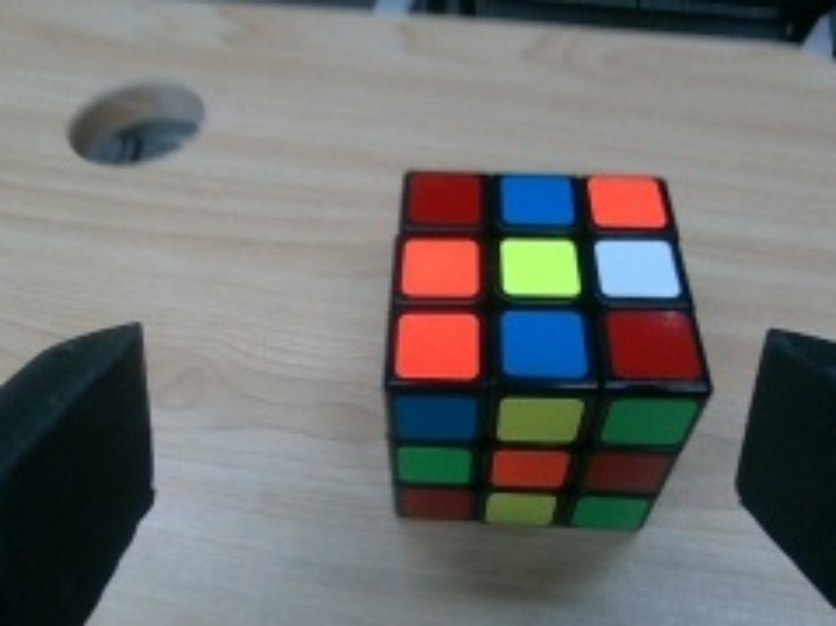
breadth of the puzzle cube	0.055 m
range to the puzzle cube	0.134 m
